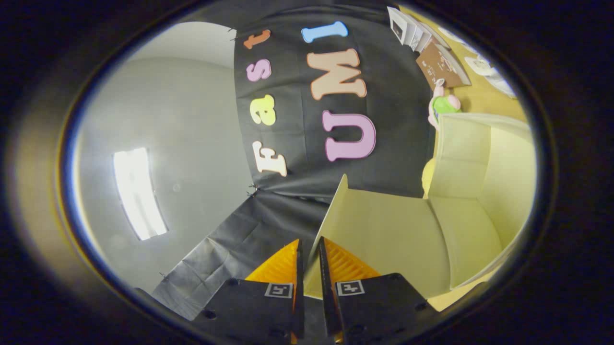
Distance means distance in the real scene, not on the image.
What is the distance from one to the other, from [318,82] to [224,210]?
51.69 inches

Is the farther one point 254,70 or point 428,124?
point 254,70

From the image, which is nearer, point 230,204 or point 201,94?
point 201,94

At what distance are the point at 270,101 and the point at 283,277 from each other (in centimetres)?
102.4

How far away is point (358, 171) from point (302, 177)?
374 millimetres

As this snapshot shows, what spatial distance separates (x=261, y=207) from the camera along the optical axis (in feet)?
3.354

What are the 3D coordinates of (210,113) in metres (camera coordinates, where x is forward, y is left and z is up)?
(0.951, 0.774, 0.584)

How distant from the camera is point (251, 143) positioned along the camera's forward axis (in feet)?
3.494

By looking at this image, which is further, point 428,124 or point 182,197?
point 182,197

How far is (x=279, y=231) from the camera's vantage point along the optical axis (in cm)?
84.9

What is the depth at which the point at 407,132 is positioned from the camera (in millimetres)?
677

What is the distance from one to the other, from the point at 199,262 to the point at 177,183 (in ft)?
2.158

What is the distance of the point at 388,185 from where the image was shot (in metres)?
0.859

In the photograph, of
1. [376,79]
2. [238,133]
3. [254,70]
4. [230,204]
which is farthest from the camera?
[230,204]

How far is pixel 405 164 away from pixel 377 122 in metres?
0.307

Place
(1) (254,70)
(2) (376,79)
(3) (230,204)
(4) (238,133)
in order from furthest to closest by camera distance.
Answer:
1. (3) (230,204)
2. (4) (238,133)
3. (1) (254,70)
4. (2) (376,79)

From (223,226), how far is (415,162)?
1264 mm

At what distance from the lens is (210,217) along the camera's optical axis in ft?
3.621

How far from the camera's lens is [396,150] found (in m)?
0.747

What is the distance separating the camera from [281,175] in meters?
1.107

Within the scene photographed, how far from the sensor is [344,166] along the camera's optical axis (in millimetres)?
906

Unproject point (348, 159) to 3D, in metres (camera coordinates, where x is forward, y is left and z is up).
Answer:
(0.878, -0.225, 0.125)

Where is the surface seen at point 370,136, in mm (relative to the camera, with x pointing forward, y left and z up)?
(769, -324, 257)
